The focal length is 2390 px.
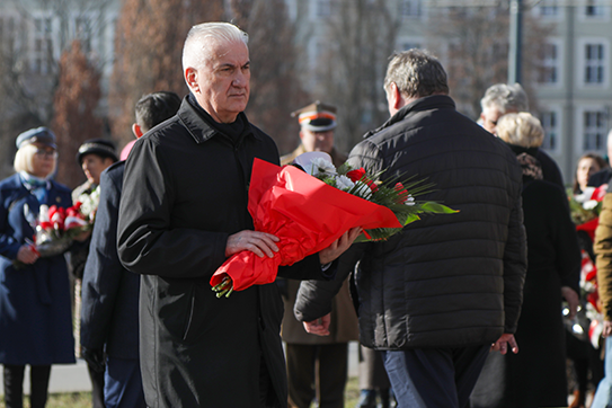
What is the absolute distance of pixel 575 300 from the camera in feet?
43.5

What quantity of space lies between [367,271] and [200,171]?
5.81 feet

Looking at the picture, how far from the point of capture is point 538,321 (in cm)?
1285

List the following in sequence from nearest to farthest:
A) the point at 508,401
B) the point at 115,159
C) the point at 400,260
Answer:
the point at 400,260, the point at 508,401, the point at 115,159

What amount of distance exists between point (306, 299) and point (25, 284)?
8.57m

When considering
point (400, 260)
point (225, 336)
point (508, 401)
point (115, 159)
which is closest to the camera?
point (225, 336)

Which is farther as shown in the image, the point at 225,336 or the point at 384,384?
the point at 384,384

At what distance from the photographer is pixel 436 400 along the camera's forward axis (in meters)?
9.32

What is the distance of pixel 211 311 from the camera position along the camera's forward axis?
7.97 metres

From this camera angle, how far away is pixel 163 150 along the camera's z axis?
318 inches

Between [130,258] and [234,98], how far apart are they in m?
0.68

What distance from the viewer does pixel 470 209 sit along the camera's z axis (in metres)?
9.63

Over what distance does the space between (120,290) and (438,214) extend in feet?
6.48

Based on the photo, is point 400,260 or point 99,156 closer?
point 400,260

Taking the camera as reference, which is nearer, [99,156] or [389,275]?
[389,275]

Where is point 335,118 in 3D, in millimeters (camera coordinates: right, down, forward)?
(228, -661, 18560)

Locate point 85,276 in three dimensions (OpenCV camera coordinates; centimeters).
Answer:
(-102, 34, 1101)

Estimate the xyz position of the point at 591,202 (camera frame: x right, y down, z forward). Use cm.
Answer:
(210, -1, 1757)

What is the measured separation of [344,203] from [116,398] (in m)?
3.28

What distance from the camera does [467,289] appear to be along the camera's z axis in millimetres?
9456

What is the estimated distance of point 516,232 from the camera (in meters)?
10.2

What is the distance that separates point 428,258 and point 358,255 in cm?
28

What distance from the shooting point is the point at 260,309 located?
8.14m
